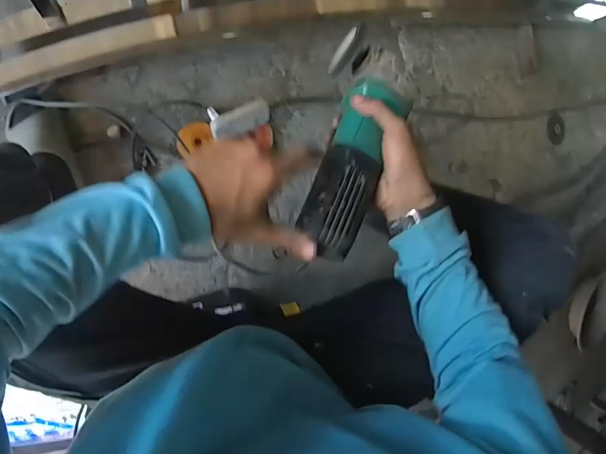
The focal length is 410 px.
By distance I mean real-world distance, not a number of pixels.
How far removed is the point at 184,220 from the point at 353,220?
165 mm

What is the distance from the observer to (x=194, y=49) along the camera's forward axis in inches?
29.73

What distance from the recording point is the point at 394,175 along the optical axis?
0.416 meters

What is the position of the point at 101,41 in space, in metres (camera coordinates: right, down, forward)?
(-0.405, -0.393, 0.716)

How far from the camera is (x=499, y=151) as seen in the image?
103.7 cm

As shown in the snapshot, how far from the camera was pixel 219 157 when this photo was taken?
0.344m

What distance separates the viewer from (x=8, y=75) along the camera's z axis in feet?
3.231

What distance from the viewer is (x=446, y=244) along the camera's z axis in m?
0.391

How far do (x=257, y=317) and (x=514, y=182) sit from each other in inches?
33.07

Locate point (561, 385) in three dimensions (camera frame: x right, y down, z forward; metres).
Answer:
(1.132, 0.658, 1.390)

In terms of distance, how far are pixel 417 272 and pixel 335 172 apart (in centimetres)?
13.0

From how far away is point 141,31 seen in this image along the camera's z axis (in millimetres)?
713

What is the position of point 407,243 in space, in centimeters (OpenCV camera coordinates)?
(10.8, 1.7, 41.5)

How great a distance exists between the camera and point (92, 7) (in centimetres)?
50.7

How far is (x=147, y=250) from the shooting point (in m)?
0.307
